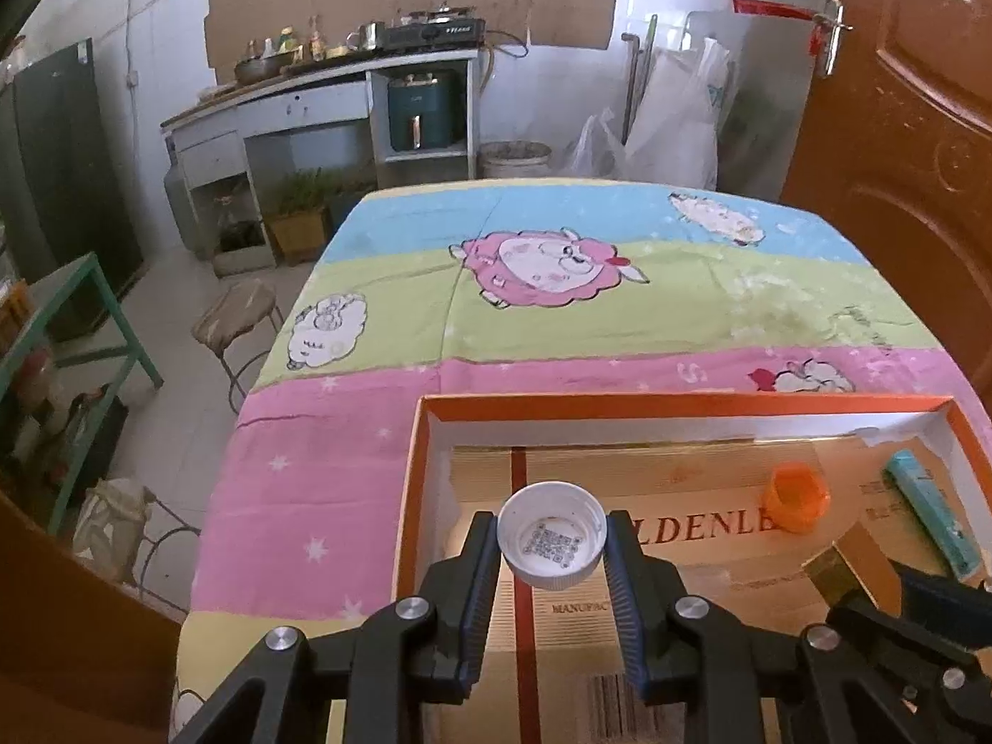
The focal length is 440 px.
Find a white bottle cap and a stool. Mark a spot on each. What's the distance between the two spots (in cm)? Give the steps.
White bottle cap: at (553, 535), depth ~ 11.9 cm
Stool: at (237, 319), depth ~ 82.1 cm
Offset in the image plane ~ 78.6 cm
Depth offset = 82.1 - 11.9 = 70.2 cm
Total distance = sqrt(offset in the image plane**2 + depth offset**2) = sqrt(78.6**2 + 70.2**2) = 105.4 cm
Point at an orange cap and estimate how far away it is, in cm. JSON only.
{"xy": [798, 498], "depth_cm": 17.0}
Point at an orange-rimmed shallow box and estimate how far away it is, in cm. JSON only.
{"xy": [673, 406], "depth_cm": 17.5}
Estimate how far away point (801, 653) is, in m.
0.063
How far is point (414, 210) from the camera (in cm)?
34.9
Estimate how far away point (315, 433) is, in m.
0.186
